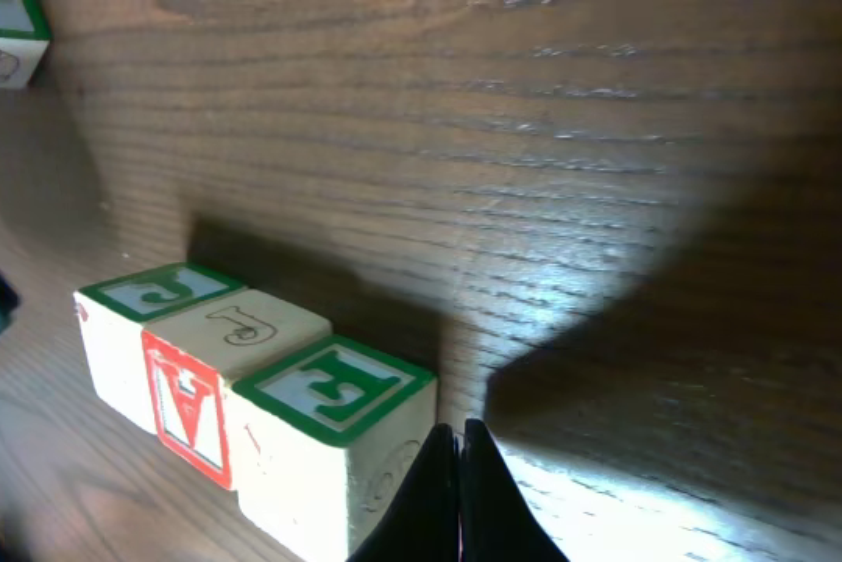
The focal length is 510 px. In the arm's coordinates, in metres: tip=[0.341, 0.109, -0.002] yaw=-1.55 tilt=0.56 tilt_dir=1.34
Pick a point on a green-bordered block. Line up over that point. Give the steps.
Green-bordered block: at (136, 298)
Going straight down, the gripper lands at: (476, 435)
Error right in the picture ≈ -0.081 m
Error up in the picture ≈ 0.022 m
Picture right, in the arm's axes = (cos(yaw), sin(yaw)) = (cos(-1.55), sin(-1.55)) = (0.021, -1.000)
Picture up, in the arm's axes = (-sin(yaw), cos(yaw)) = (1.000, 0.021)
Move = error right · picture right + error up · picture up = -0.081 · (0.021, -1.000) + 0.022 · (1.000, 0.021) = (0.020, 0.081) m
Goal = tip + move = (0.341, 0.109) + (0.020, 0.081) = (0.361, 0.190) m
Distance to move = √(0.020² + 0.081²) = 0.083 m
Lined up before moving (within 0.02 m)? 0.083 ≥ 0.02, so no
